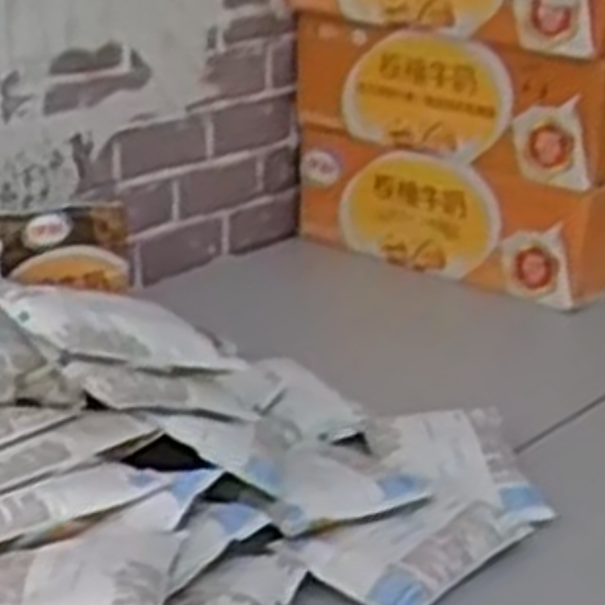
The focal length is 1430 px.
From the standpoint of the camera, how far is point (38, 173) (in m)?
1.122

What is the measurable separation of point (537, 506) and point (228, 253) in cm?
53.7

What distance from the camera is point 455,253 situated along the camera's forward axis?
1261 millimetres

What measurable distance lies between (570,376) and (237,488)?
1.678ft

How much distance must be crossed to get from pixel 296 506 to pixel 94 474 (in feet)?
0.395

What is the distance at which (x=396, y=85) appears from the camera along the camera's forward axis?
4.081 feet

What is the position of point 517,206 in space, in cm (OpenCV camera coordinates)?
(17.9, -8.0, 120.5)

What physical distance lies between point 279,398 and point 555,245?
0.334m

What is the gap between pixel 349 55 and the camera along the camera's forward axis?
126.6cm

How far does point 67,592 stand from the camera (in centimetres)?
63.0

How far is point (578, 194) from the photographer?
1.165m

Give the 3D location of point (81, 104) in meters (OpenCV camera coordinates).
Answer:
(-0.177, -0.158, 1.142)

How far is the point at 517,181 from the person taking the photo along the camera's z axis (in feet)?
3.927

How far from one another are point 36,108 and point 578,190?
1.430 ft

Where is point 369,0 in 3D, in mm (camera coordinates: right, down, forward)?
(56, -257, 1236)

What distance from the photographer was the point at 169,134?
1222 millimetres

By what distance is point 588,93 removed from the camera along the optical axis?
1143mm
